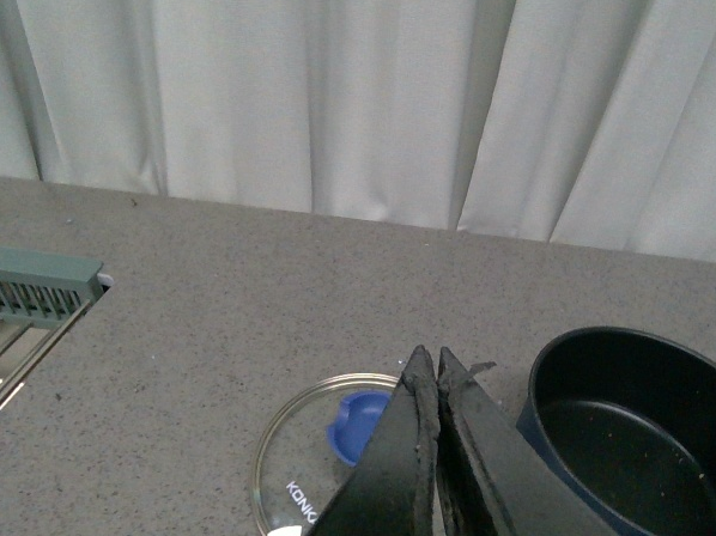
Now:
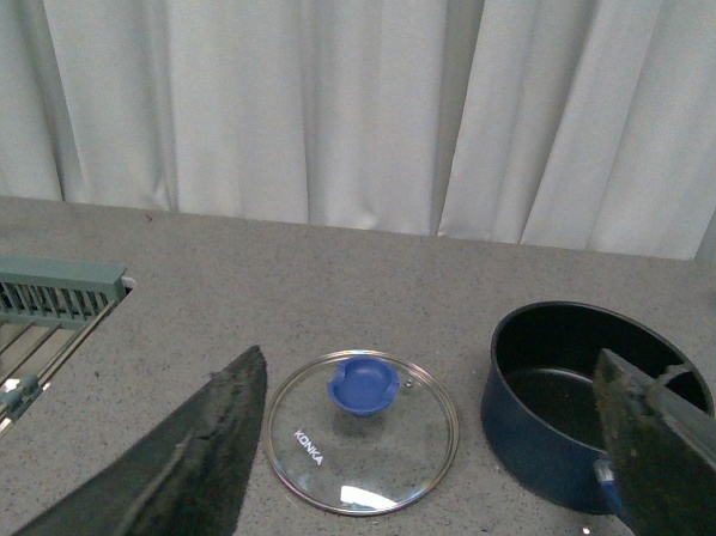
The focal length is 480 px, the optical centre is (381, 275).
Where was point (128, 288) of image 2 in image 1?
[105, 287]
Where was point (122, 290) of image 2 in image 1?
[98, 288]
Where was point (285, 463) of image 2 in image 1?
[275, 521]
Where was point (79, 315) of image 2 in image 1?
[52, 313]
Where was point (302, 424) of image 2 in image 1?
[296, 467]
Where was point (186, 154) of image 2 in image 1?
[174, 132]
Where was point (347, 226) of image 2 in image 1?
[356, 217]
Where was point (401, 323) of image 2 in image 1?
[416, 338]
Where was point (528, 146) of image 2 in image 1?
[567, 132]
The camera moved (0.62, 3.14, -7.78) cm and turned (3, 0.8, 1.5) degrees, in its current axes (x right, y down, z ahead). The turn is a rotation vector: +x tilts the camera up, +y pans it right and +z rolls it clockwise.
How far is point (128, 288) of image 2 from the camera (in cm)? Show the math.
Match in image 1: (105, 287)
Lens distortion: small
Corrected for the turn = (105, 287) rotated by (-3, -0.8, -1.5) degrees = (96, 320)
Disparity in x = 96 - 128 = -32 px
Pixels from centre = 96 - 381 = -285 px
Depth = (focal length * move right - pixels from centre * move ahead) / disparity = (480 * 0.62 - (-285) * (-7.78)) / (-32) = (297.6 - 2217.3) / (-32) = -1919.7 / (-32) = 60.0 cm
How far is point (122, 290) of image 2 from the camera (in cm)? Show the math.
Match in image 1: (98, 288)
Lens distortion: small
Corrected for the turn = (98, 288) rotated by (-3, -0.8, -1.5) degrees = (89, 321)
Disparity in x = 89 - 122 = -33 px
Pixels from centre = 89 - 381 = -292 px
Depth = (focal length * move right - pixels from centre * move ahead) / disparity = (480 * 0.62 - (-292) * (-7.78)) / (-33) = (297.6 - 2271.76) / (-33) = -1974.16 / (-33) = 59.8 cm
